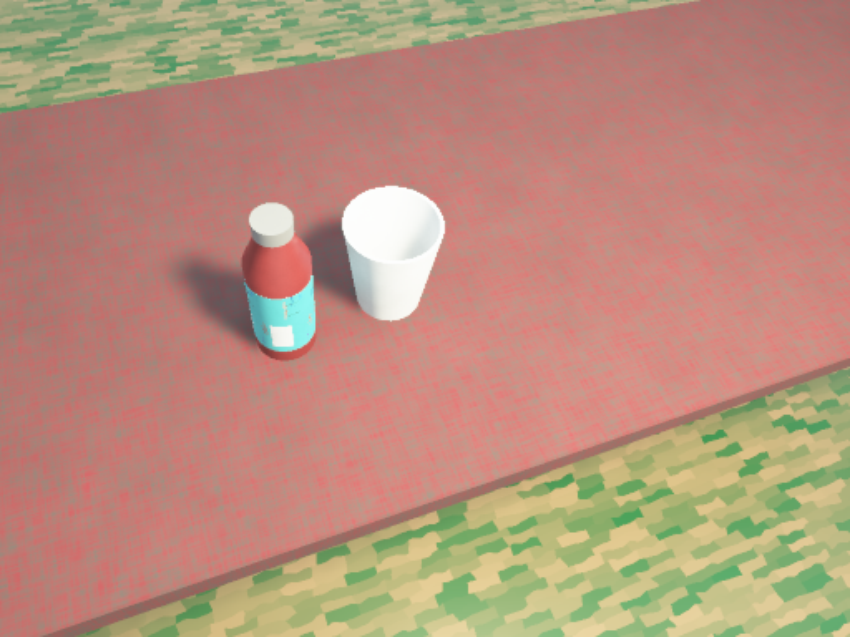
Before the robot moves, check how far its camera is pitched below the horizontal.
~56 deg
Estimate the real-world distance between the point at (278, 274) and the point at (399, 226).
~14.6 centimeters
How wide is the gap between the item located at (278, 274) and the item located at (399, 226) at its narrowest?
~3.3 centimeters
